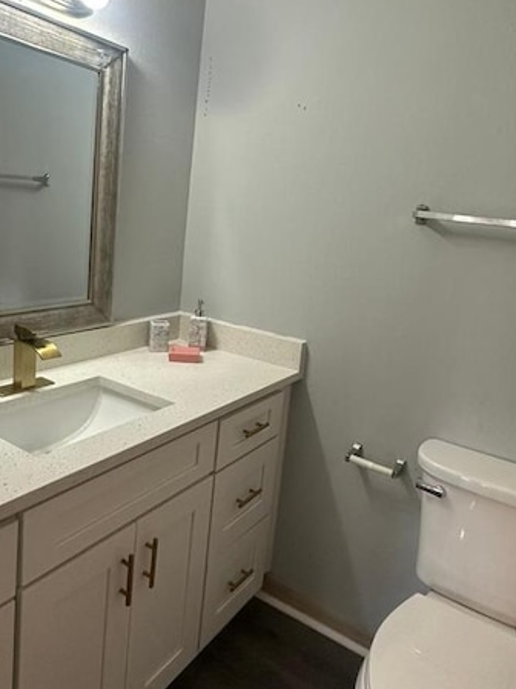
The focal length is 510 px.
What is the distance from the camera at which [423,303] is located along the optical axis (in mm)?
1535

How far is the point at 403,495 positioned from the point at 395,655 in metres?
0.51

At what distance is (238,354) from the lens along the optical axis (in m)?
1.88

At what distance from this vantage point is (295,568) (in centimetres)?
194

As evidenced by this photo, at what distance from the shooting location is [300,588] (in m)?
1.94

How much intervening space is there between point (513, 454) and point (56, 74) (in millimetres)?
1655

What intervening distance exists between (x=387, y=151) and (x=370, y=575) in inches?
53.8

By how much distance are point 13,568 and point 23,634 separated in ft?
0.49

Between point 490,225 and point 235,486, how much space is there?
3.42 ft

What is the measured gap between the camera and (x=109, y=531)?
1147 mm

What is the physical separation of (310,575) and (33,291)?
135cm

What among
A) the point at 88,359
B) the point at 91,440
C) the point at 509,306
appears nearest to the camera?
the point at 91,440

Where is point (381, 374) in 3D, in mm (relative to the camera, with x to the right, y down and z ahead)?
(388, 81, 1642)

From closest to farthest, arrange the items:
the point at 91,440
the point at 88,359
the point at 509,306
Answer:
the point at 91,440, the point at 509,306, the point at 88,359

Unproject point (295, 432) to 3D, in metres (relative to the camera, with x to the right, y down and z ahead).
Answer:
(0.13, 0.30, 1.85)

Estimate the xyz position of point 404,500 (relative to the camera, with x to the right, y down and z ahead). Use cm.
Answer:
(46, 48, 169)

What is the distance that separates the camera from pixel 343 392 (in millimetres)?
1721

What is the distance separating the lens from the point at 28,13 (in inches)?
48.1

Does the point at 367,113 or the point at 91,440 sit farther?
the point at 367,113

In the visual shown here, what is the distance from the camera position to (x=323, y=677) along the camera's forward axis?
1733 mm

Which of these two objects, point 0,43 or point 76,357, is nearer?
point 0,43

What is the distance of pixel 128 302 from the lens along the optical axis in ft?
5.85
